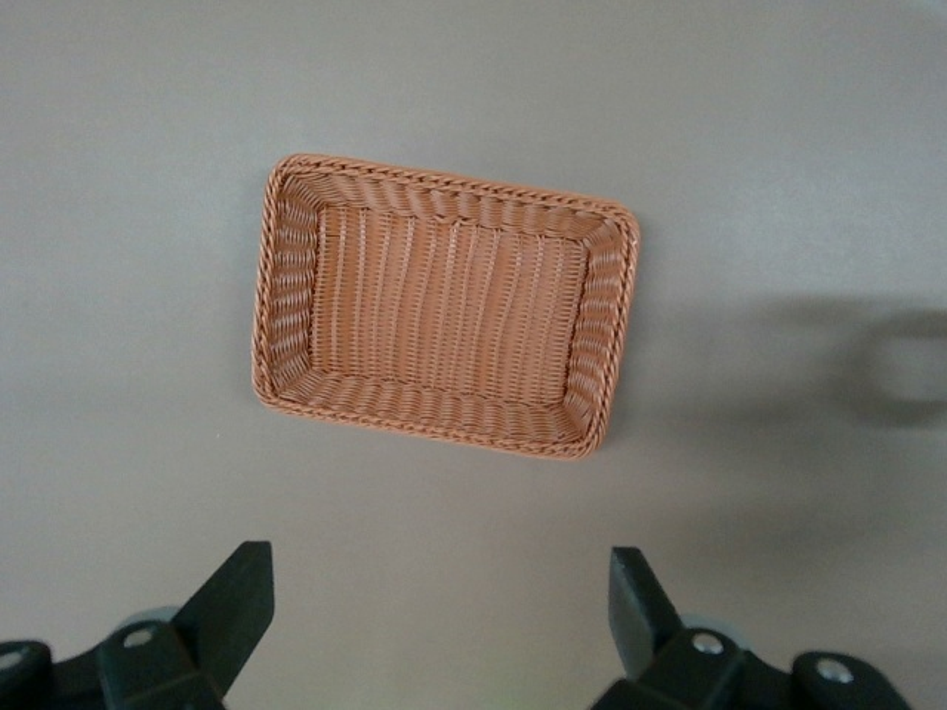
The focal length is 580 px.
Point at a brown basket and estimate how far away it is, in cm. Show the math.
Position in the image: (435, 303)
Endpoints: (259, 278), (623, 335)
Size in pixels = √((623 − 259)² + (335 − 278)²) = 368 px
True size ≈ 34.3 cm
Depth = focal length × true size / size in pixels = 580 × 34.3 / 368 = 54.1 cm
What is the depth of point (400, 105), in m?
0.558
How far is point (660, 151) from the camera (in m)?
0.554
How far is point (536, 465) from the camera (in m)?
0.613
